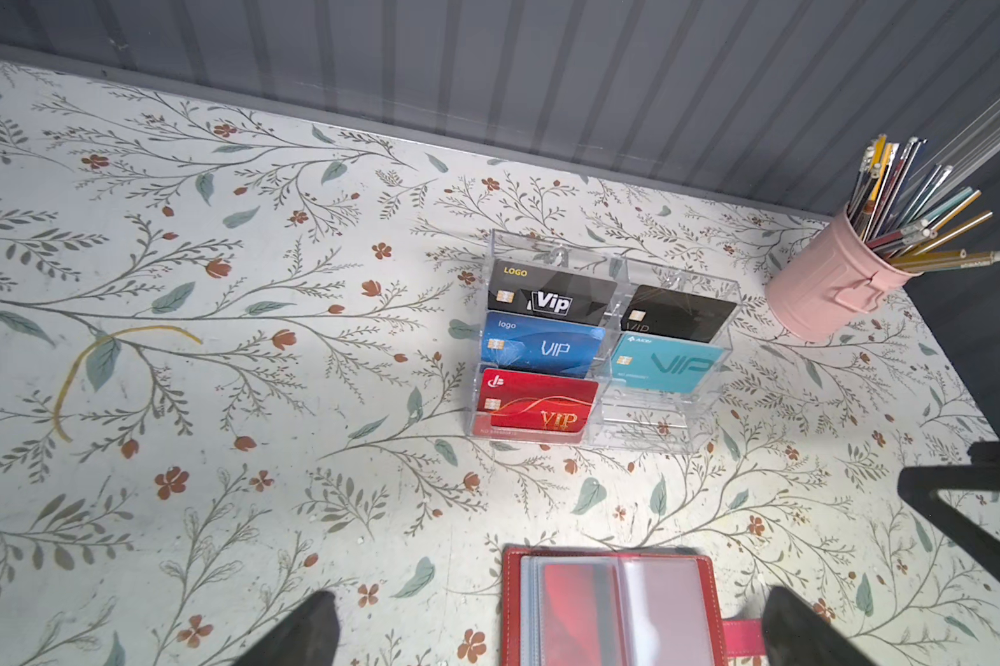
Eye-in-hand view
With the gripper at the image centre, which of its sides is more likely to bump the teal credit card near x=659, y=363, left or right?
Right.
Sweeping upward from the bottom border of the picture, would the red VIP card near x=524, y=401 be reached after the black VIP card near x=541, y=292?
No.
